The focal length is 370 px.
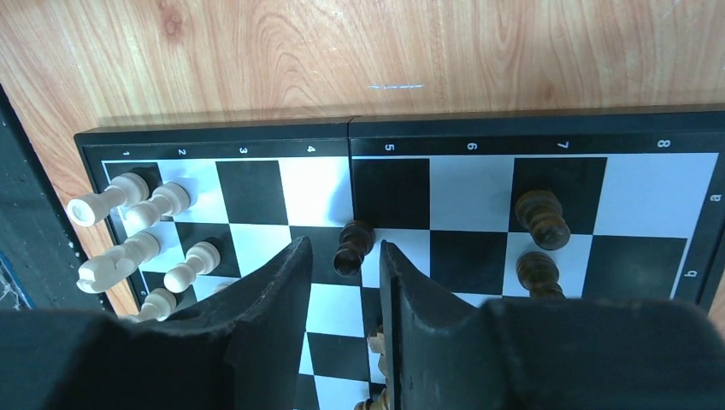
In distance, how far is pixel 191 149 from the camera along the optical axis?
0.167 m

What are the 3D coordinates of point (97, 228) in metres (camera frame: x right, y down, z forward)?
(-0.161, 0.016, 0.224)

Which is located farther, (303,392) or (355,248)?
(303,392)

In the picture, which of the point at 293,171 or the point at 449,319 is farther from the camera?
the point at 293,171

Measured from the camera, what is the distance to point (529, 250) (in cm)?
15.1

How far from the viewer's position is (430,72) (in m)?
0.148

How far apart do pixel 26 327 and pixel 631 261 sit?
17.7 centimetres

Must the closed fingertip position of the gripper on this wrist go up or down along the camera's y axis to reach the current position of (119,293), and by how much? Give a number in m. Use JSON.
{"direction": "down", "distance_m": 0.043}

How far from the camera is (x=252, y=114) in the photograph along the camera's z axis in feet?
0.563

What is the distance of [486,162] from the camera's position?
0.462ft

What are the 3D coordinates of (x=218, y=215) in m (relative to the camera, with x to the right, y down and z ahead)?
(-0.068, 0.006, 0.179)

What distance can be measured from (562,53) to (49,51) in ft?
0.777

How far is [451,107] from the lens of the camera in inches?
5.96

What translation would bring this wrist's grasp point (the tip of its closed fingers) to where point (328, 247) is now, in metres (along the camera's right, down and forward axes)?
(-0.008, 0.003, 0.022)

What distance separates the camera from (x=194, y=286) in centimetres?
20.1

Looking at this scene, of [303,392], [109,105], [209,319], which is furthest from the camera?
[303,392]

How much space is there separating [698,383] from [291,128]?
144mm

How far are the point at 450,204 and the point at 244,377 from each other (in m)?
0.109

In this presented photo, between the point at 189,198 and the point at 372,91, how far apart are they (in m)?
0.102

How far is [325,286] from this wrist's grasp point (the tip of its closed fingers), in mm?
41

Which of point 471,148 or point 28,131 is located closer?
point 471,148

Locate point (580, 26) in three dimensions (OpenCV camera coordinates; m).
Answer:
(0.079, -0.064, 0.130)

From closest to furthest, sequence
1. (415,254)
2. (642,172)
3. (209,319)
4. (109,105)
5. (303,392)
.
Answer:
1. (209,319)
2. (642,172)
3. (415,254)
4. (109,105)
5. (303,392)

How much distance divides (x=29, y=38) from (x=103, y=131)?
6.2cm

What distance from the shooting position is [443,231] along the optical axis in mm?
156

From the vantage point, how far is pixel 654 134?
0.409ft

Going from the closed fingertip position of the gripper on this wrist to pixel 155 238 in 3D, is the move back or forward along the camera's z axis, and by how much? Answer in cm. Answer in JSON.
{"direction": "forward", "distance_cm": 4.3}
